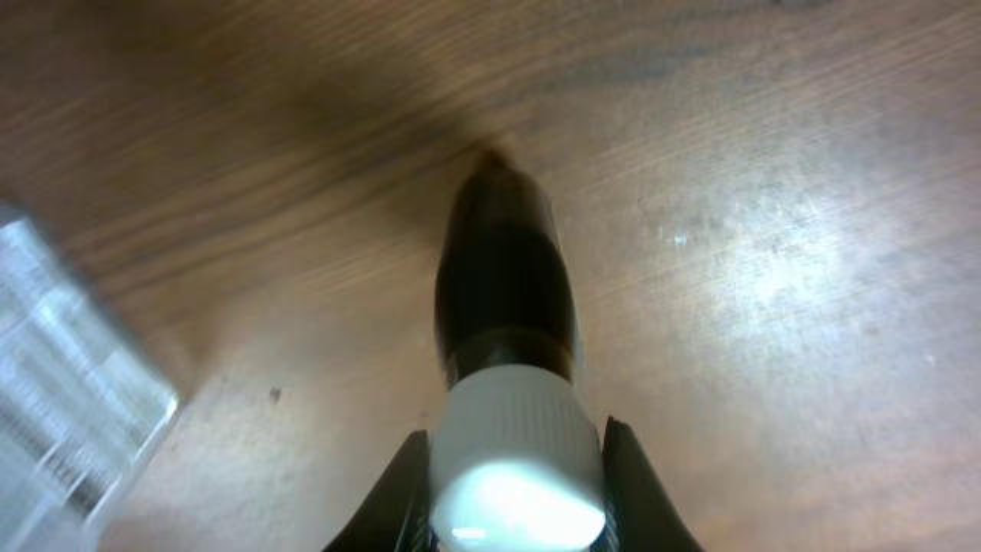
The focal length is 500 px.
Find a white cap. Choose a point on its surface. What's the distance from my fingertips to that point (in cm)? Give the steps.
Where the fingertips would meet: pixel (485, 456), depth ~ 9.5 cm
White cap: pixel (515, 460), depth ~ 7.2 cm
Ahead = object depth - fingertip depth = 7.2 - 9.5 = -2.3 cm
Right of the fingertips ~ 0.4 cm
Down from the fingertips ~ -0.8 cm
Total distance = sqrt(ahead**2 + right**2 + down**2) = sqrt((-2.3)**2 + 0.4**2 + (-0.8)**2) = 2.5 cm
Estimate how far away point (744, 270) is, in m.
0.19
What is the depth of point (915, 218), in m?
0.18
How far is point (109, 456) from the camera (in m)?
0.17
